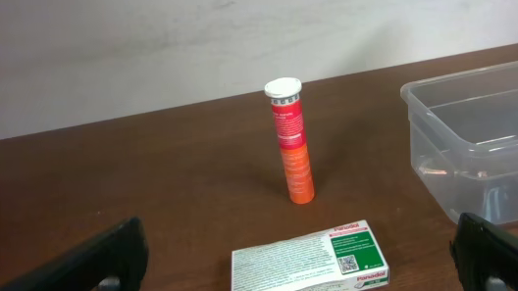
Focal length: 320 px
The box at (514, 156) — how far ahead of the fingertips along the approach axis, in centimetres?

12.8 cm.

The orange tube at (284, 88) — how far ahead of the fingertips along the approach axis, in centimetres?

19.7 cm.

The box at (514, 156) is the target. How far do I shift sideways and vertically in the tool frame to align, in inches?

Right by 6.2 in, down by 2.2 in.

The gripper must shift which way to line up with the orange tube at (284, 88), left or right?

Left.

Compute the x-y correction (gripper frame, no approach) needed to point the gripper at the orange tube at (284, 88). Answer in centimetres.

Left by 1.7 cm, down by 2.8 cm.

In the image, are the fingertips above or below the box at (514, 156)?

Below.

